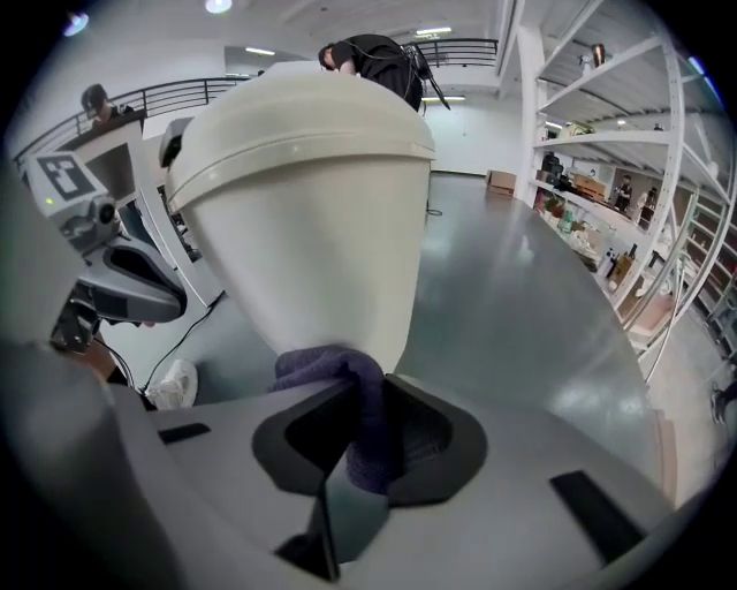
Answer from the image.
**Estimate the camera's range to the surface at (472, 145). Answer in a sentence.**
I'd say 3596 mm.

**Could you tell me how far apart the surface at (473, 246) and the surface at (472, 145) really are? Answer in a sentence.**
It comes to 5293 mm.

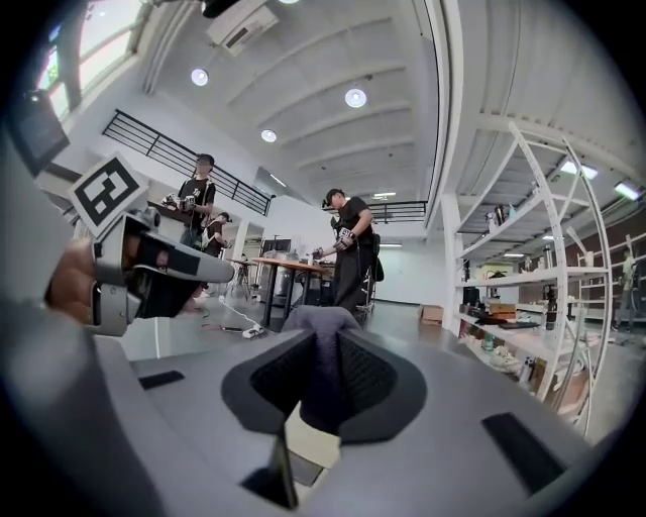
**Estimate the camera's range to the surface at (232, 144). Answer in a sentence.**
I'd say 4481 mm.

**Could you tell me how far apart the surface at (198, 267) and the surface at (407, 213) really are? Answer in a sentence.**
It comes to 5968 mm.

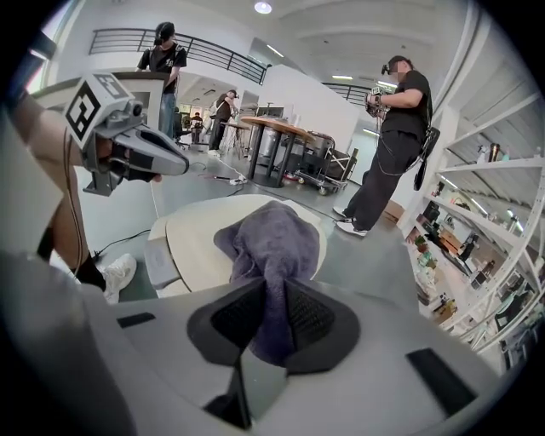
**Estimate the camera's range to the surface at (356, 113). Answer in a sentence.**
I'd say 2317 mm.

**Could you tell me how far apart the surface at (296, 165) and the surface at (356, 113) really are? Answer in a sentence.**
It comes to 2292 mm.

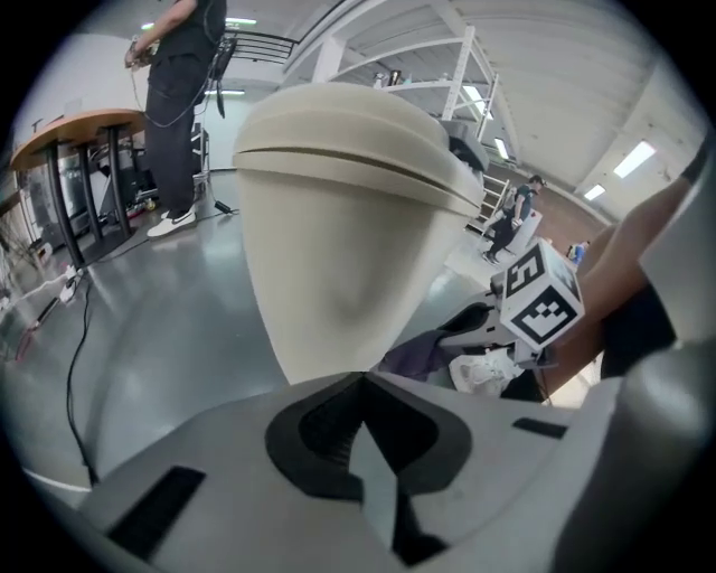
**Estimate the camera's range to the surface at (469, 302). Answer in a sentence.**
I'd say 230 mm.

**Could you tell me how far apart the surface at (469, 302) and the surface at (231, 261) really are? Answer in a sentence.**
It comes to 788 mm.

